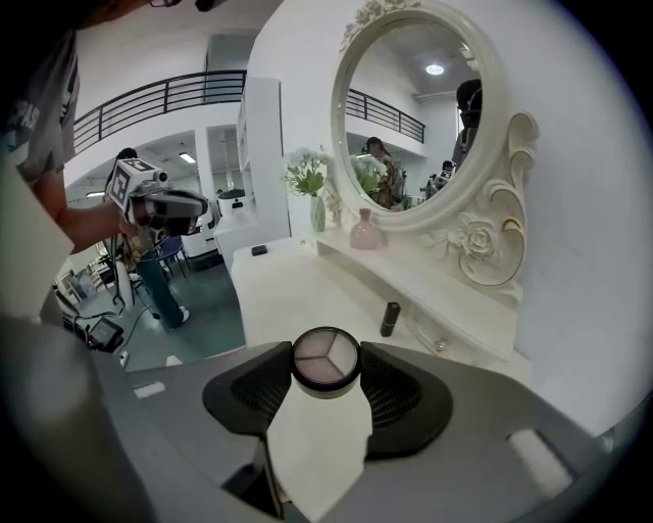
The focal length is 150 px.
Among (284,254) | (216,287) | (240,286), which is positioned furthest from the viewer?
(216,287)

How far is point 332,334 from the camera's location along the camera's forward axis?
98mm

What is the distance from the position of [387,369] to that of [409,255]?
1.138 ft

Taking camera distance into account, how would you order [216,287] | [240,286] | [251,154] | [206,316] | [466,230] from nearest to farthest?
1. [466,230]
2. [240,286]
3. [251,154]
4. [206,316]
5. [216,287]

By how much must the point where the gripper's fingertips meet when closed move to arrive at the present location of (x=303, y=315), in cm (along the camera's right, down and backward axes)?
(-4.3, 6.0, -22.3)

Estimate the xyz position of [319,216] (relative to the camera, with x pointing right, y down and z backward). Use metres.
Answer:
(-0.022, -0.164, -0.515)

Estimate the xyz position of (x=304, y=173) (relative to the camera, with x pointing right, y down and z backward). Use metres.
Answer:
(-0.070, -0.295, -0.456)

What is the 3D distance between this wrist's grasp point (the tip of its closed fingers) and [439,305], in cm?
21.7

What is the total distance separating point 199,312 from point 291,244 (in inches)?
57.28

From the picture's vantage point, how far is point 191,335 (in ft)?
3.510

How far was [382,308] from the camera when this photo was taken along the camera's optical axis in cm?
33.2

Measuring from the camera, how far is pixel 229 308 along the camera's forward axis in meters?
1.389

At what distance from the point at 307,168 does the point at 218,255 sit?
228.4 centimetres

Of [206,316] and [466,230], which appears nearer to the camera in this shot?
[466,230]

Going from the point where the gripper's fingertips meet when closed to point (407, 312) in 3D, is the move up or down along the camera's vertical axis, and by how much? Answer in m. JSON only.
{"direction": "down", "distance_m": 0.054}

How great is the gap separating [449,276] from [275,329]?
376mm

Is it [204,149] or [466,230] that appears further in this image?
[204,149]

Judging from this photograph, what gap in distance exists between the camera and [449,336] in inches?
7.42

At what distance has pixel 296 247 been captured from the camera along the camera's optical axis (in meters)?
0.651

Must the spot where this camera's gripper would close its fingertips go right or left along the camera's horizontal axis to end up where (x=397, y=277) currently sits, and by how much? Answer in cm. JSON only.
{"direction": "right", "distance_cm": 14.8}

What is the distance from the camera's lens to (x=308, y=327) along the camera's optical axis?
299 mm

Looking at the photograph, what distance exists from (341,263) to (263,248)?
0.340m

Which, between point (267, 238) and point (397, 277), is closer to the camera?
point (397, 277)

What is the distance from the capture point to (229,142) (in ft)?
8.498

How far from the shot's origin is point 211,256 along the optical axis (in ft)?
6.670

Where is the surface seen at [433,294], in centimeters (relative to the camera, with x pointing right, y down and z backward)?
(18.7, 5.4, -23.7)

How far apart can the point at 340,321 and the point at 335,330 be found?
226 mm
